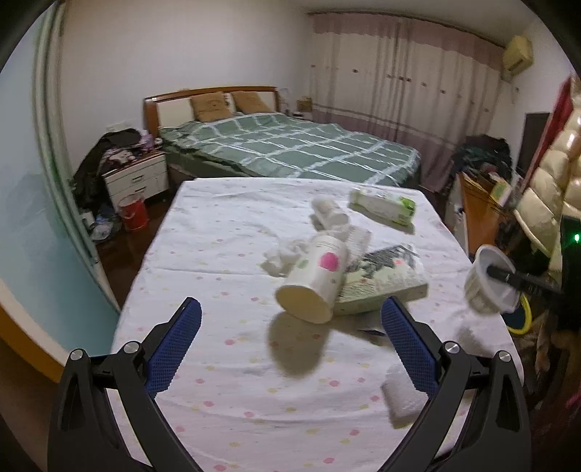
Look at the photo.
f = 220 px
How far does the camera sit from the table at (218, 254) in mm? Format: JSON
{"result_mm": 343}
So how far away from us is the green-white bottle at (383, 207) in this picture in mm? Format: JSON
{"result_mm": 449}
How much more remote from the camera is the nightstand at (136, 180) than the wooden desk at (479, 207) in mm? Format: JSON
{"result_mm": 478}
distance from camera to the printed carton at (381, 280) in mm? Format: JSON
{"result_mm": 247}
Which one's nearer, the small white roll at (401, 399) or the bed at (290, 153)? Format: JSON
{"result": "small white roll"}
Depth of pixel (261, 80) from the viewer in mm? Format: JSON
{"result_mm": 2510}
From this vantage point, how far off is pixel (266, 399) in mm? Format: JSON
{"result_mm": 179}
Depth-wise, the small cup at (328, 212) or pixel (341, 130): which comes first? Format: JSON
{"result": "small cup at (328, 212)"}
